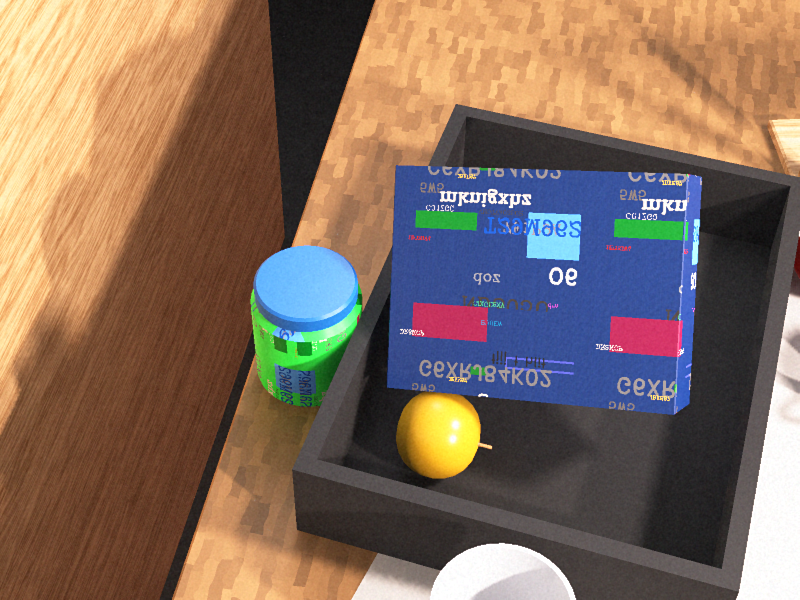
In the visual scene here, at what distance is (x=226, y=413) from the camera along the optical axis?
204.8cm

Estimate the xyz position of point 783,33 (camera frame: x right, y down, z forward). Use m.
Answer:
(0.386, -0.268, 1.366)

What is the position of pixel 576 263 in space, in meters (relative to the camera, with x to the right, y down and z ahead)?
(0.120, -0.025, 0.923)

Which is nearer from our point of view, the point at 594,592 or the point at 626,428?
the point at 594,592

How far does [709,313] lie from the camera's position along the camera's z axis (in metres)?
1.108

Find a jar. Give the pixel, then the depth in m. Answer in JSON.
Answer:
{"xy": [303, 321], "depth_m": 0.968}

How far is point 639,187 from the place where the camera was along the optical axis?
904 mm

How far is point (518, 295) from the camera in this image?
939mm

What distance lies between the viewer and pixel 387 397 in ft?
3.430

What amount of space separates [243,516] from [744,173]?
492 millimetres

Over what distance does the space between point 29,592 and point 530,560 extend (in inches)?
26.62

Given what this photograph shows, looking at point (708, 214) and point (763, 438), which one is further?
point (708, 214)

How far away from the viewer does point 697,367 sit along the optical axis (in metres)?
1.069

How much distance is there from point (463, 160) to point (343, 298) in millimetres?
265

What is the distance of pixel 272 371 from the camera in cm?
101.8

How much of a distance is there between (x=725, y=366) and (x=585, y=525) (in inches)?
7.59

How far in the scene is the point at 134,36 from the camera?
4.605 feet

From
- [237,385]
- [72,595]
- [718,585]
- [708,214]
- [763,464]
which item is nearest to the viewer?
[718,585]
